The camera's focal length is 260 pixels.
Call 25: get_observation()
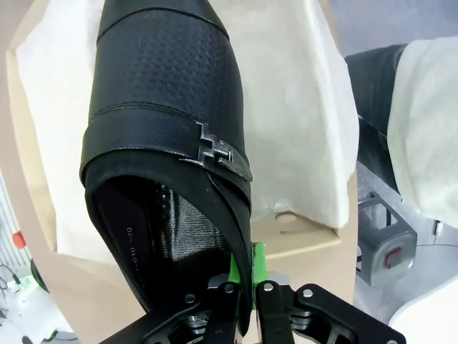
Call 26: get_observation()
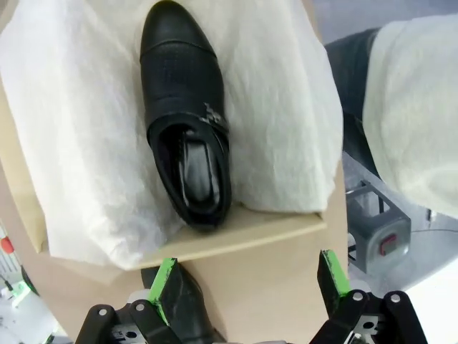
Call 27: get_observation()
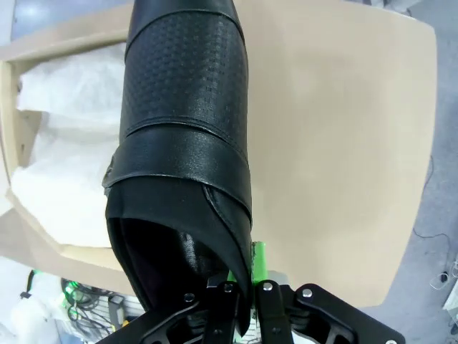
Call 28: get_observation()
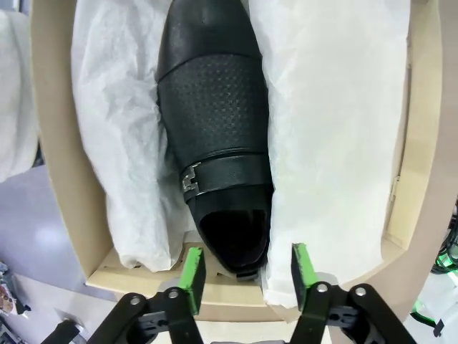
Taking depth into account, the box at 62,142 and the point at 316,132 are 9.4 inches apart.
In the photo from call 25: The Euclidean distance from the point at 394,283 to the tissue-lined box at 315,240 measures 68.1 inches.
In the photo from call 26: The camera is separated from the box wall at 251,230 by 10.5 inches.
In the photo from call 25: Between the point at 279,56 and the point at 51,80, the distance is 11.3 inches.
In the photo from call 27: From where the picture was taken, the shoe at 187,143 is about 3.8 inches away.
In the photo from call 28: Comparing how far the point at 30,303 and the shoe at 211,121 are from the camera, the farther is the point at 30,303.
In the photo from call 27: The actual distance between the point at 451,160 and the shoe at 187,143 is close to 70.2 inches.
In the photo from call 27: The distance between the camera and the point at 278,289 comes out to 3.9 inches.
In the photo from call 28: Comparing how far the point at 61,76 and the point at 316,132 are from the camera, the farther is the point at 61,76.
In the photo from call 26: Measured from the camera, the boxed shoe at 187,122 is 9.2 inches away.
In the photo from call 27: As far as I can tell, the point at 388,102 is 13.8 inches from the camera.
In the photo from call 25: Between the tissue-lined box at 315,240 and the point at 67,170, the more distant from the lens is the point at 67,170.
